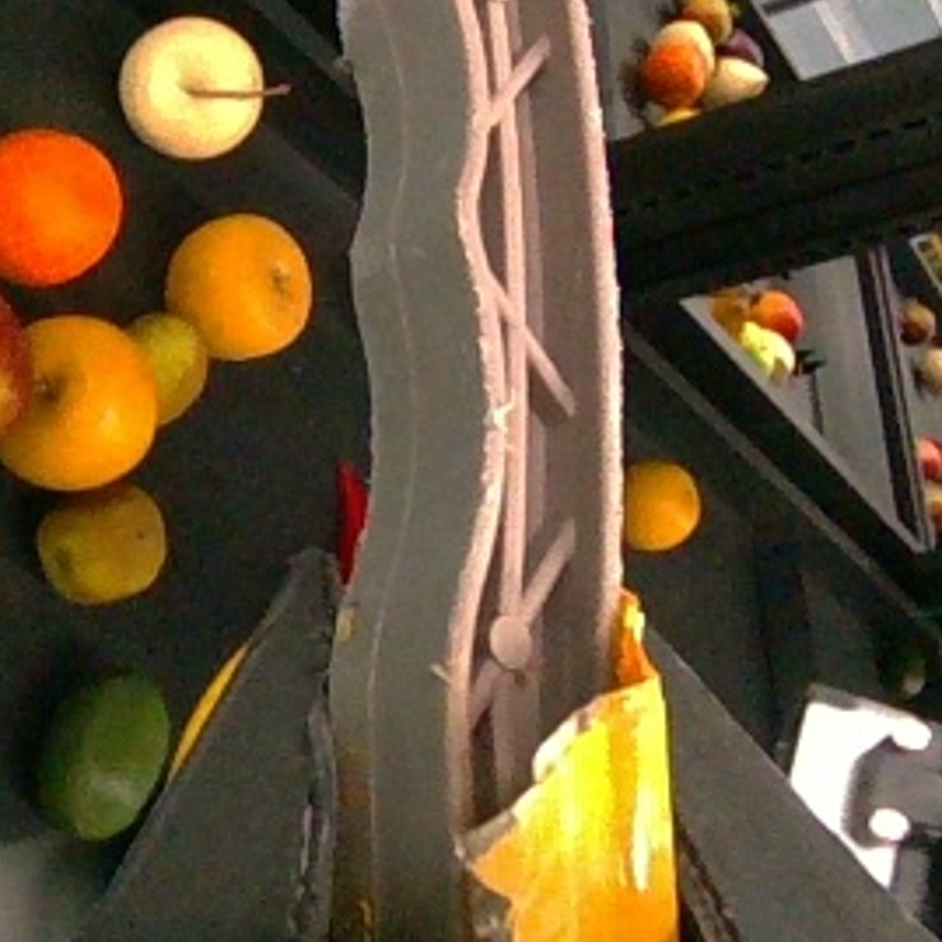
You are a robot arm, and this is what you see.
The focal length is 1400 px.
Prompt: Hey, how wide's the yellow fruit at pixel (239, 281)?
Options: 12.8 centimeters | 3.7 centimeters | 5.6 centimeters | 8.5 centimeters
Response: 8.5 centimeters

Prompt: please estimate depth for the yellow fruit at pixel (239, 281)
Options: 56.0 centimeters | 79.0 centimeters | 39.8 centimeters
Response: 79.0 centimeters

